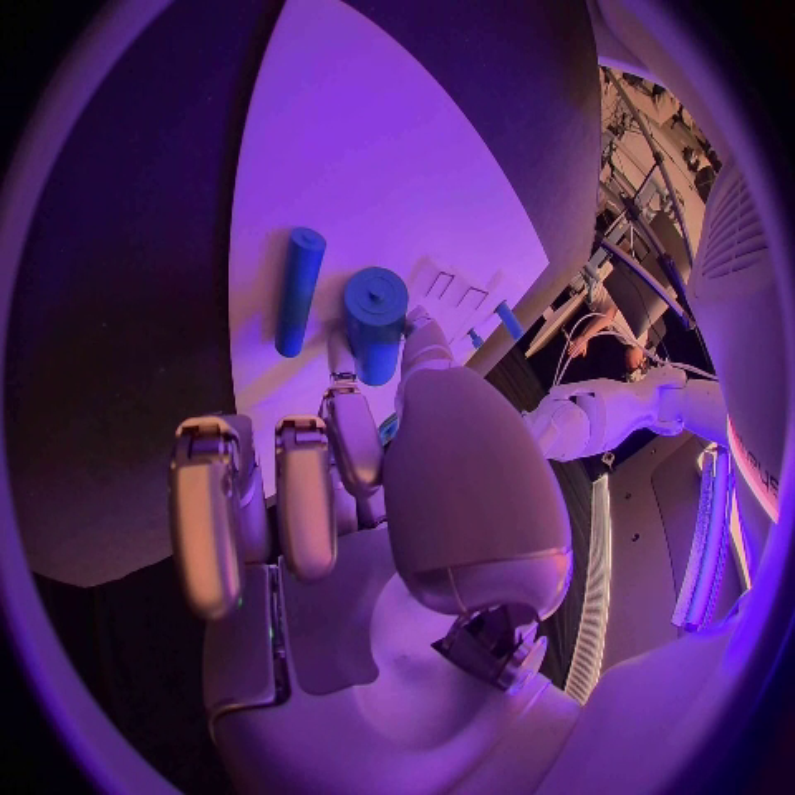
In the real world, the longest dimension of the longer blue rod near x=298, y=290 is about 48 mm.
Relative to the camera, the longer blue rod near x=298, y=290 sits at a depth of 79 mm.
